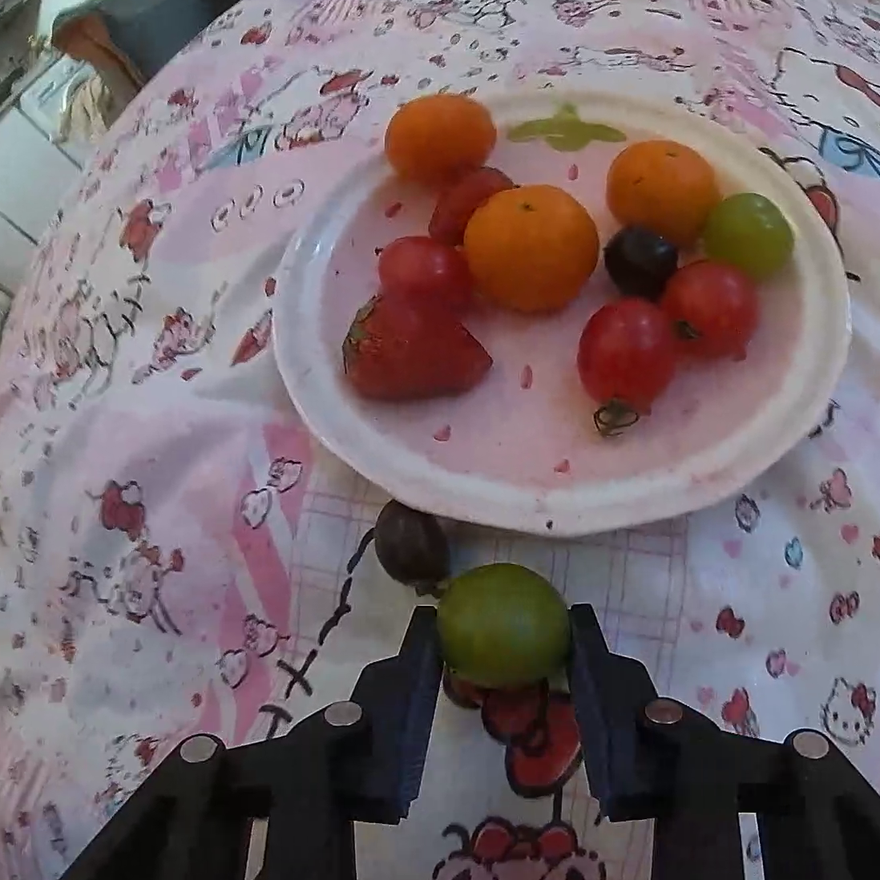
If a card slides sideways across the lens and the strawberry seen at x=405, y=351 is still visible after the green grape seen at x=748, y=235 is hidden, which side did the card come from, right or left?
right
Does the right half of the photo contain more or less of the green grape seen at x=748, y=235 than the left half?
more
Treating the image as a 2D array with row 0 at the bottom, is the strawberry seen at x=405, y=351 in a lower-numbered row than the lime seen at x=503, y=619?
no
